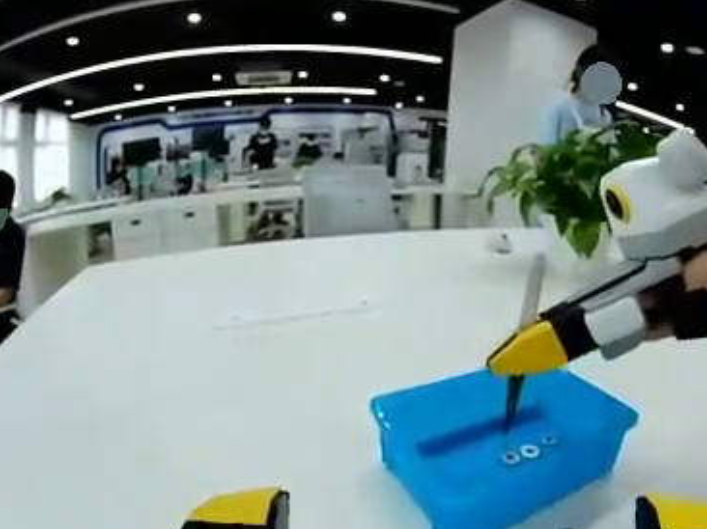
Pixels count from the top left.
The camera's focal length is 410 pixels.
What's the z-distance of the tweezers seen at (512, 402) from the camera (cm)? Just the number.
=> 23.7
What distance is the blue container seen at (483, 464) from the camera at (cm)? Just the number.
=> 27.1
Can you tell me which is farther away, the potted plant seen at (570, 184) or the white table seen at (176, 398)?
=> potted plant
